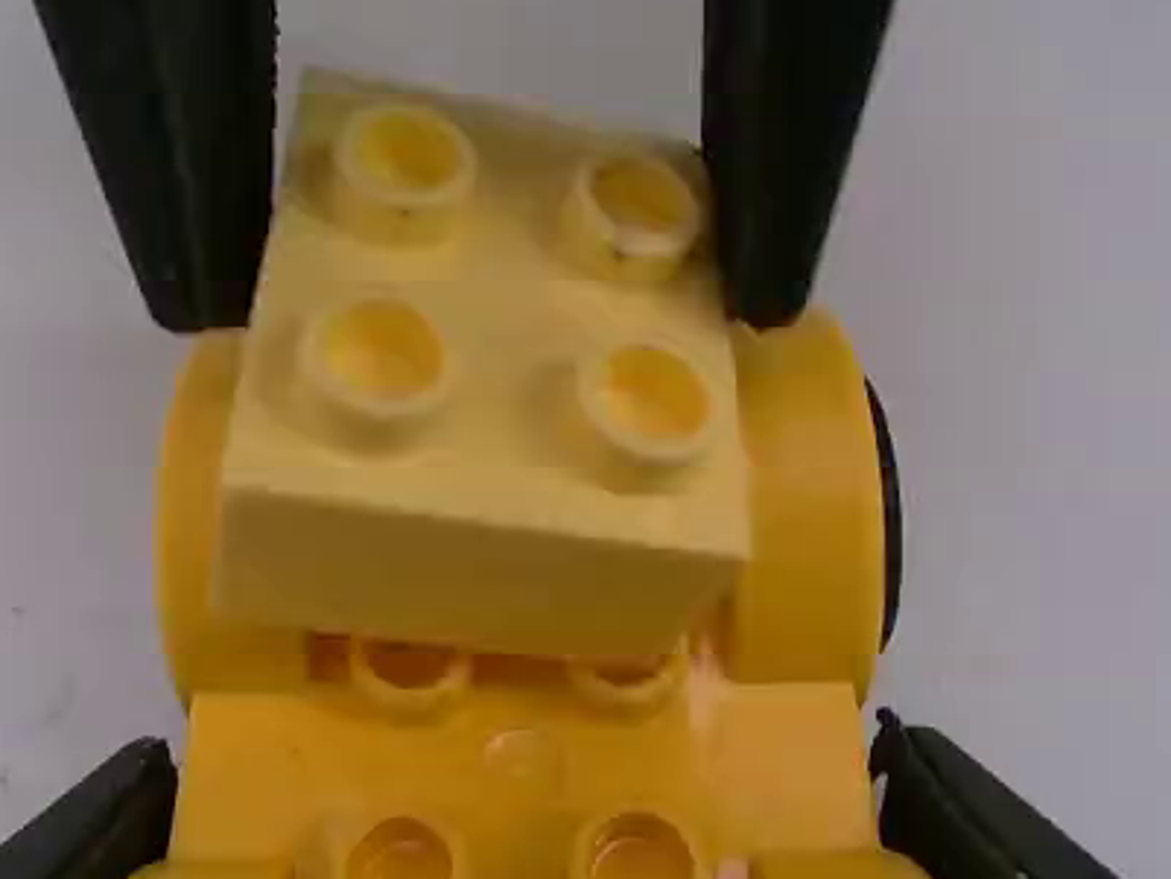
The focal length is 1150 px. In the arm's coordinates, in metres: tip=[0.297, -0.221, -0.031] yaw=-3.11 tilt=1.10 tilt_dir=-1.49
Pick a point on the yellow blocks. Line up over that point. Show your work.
Yellow blocks: at (518, 754)
Where the gripper would land: (533, 798)
Error right in the image ≈ 0.000 m
Error up in the image ≈ -0.001 m
Image right, in the arm's axes = (cos(yaw), sin(yaw)) = (cos(-3.11), sin(-3.11)) = (-1.000, -0.032)
Image up, in the arm's axes = (-sin(yaw), cos(yaw)) = (0.032, -1.000)
Move = error right × image right + error up × image up = 0.000 × (-1.000, -0.032) + (-0.001) × (0.032, -1.000) = (0.000, 0.001) m
New position = tip + move = (0.297, -0.221) + (0.000, 0.001) = (0.297, -0.220) m
Length of the move = √(0.000² + 0.001²) = 0.001 m
Lined up before moving (within 0.02 m)? 0.001 < 0.02, so yes
